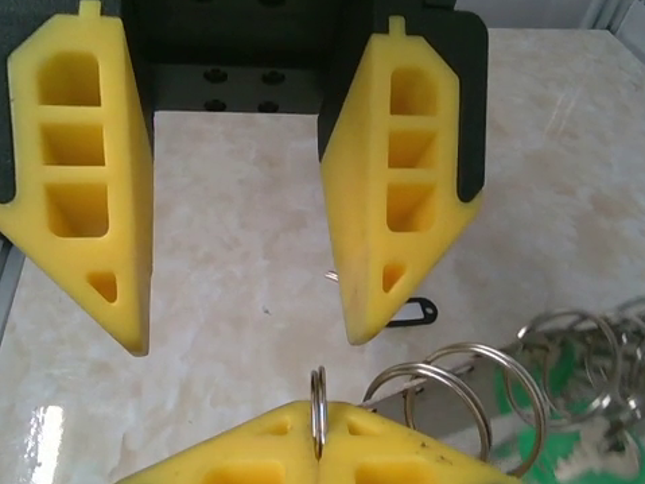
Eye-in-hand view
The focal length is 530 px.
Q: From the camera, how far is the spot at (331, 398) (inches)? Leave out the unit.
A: 13.5
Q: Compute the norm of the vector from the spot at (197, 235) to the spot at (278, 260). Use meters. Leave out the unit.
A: 0.069
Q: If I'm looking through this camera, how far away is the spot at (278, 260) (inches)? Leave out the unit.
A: 16.2
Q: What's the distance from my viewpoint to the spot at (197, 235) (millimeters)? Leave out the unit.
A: 423
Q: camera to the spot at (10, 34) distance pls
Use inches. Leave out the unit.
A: 3.6
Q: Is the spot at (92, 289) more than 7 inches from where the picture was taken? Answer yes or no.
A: No
